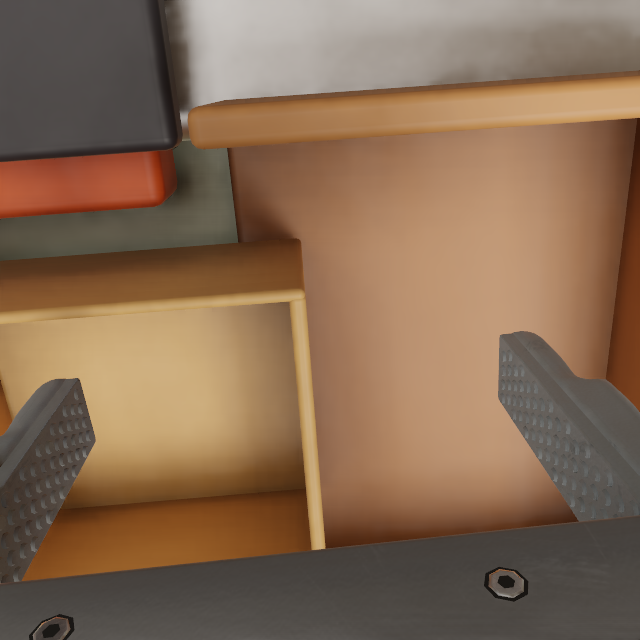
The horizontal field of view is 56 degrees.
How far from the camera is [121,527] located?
0.259 m

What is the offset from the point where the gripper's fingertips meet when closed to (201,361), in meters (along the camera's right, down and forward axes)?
(-0.042, -0.001, 0.087)

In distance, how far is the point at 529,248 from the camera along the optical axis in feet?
0.798

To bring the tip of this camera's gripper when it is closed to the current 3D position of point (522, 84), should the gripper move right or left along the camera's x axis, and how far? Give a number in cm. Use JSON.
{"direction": "right", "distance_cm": 5.6}

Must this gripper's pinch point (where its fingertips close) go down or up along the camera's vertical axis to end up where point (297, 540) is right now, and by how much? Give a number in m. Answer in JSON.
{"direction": "down", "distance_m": 0.071}

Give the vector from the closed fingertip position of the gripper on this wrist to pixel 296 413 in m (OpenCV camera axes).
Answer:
(-0.003, 0.022, 0.098)

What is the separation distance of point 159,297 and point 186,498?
13.0cm

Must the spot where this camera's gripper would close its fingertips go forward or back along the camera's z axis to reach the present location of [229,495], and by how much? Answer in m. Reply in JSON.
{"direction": "forward", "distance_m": 0.112}

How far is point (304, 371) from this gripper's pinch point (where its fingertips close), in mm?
25

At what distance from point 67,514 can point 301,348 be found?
0.158 m

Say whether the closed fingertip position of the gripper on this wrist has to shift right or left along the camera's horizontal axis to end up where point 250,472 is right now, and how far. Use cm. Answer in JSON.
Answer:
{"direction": "left", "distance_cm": 2.4}

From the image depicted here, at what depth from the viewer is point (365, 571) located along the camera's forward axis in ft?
0.230

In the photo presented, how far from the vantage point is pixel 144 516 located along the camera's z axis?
26.5cm

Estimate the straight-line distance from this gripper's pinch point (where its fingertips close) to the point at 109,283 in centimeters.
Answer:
7.6

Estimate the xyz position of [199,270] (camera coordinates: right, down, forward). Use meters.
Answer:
(-0.041, -0.017, 0.203)

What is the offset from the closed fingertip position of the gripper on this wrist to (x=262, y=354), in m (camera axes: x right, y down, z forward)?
(-0.017, -0.004, 0.087)

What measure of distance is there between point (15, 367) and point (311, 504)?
13.6 centimetres

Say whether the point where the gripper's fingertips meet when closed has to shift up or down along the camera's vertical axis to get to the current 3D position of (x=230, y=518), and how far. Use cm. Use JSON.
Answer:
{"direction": "down", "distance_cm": 6.7}

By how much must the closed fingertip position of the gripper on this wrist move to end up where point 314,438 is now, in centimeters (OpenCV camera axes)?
(0.5, 2.0, 3.4)

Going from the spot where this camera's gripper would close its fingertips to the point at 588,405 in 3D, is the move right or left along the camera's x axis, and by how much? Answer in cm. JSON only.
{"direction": "right", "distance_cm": 6.1}
